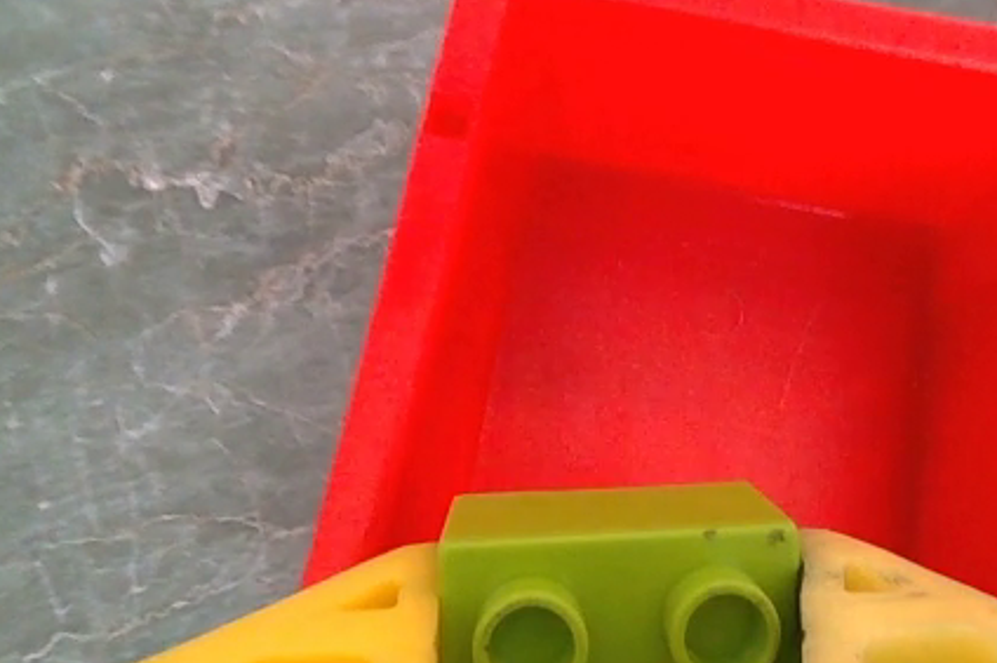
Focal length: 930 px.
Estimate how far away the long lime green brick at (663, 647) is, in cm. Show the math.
True size ~ 2.7 cm
Endpoints: (440, 647), (798, 647)
Size in pixels = 798 - 440 = 358 px
Depth = focal length * true size / size in pixels = 930 * 2.7 / 358 = 7.0 cm
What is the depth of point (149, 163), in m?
0.221
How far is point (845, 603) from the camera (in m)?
0.075
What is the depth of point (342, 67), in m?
0.231
